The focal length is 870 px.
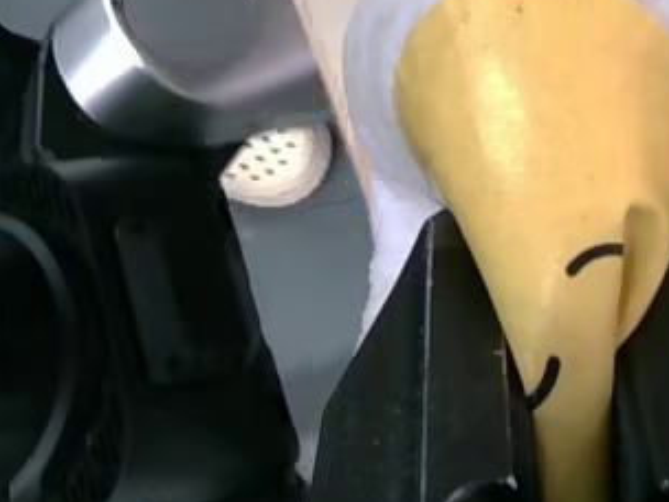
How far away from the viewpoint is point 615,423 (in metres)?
0.063

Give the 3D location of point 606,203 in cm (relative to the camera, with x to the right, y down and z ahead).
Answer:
(2.0, -0.3, 6.3)

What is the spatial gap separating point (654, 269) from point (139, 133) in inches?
12.23

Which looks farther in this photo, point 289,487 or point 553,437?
point 289,487

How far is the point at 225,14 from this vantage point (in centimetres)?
34.4

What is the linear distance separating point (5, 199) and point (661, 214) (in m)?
0.265

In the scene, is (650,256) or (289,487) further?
(289,487)

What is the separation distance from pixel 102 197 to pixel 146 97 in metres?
0.058

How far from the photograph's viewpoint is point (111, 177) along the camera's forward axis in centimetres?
31.0

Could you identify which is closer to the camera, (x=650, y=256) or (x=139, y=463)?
(x=650, y=256)

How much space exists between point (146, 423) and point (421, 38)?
0.743ft

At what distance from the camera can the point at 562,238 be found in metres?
0.063

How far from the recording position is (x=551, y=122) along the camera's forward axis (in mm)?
64

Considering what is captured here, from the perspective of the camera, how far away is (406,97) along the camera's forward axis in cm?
7.4

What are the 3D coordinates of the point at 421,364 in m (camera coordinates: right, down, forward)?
(0.007, 0.008, 0.065)

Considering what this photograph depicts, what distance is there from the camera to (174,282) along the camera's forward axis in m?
0.307

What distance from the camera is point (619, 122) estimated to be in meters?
0.064

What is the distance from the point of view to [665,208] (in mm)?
64

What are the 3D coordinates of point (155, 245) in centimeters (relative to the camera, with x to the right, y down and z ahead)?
(-6.0, -0.3, 30.7)

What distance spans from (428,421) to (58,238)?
0.239 meters
